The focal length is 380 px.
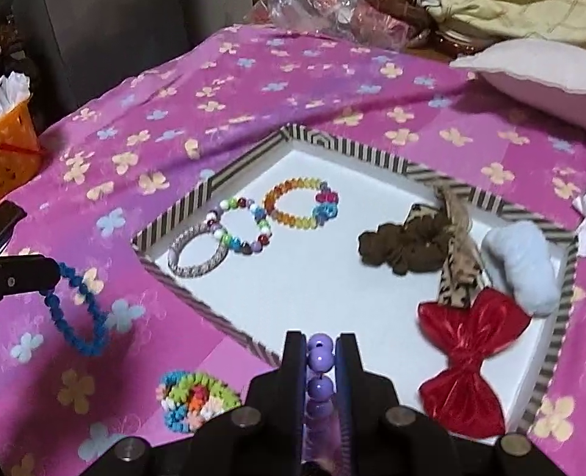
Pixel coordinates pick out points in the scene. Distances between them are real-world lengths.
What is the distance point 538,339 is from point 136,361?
0.316 m

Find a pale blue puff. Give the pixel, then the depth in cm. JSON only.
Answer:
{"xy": [527, 266], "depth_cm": 24.0}

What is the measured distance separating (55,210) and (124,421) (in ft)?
1.010

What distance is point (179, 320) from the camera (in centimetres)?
29.2

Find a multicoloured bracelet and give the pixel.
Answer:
(194, 401)

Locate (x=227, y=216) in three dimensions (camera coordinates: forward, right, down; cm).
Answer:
(36.8, -6.5, -2.2)

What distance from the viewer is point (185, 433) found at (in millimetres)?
221

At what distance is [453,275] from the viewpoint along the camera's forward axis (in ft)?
0.803

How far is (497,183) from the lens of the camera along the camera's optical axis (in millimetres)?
372

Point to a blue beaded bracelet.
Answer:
(78, 312)

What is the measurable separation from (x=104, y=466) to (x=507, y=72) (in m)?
0.531

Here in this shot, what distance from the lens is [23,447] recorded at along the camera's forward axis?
21.0 cm

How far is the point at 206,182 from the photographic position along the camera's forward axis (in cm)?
35.5

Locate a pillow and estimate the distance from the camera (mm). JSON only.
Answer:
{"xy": [582, 99], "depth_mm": 359}

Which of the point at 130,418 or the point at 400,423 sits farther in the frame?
the point at 130,418

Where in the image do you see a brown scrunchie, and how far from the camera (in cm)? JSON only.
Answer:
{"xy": [401, 248], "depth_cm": 29.3}

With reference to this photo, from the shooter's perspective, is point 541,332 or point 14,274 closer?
point 14,274

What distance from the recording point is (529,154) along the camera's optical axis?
409 mm

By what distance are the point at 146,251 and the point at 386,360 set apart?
0.226m

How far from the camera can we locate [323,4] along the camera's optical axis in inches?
33.73

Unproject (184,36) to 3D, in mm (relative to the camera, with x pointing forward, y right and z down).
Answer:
(1372, -467, -849)

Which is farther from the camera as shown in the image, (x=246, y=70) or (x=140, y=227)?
(x=246, y=70)

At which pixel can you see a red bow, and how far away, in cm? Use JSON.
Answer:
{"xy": [472, 349], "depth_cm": 22.2}
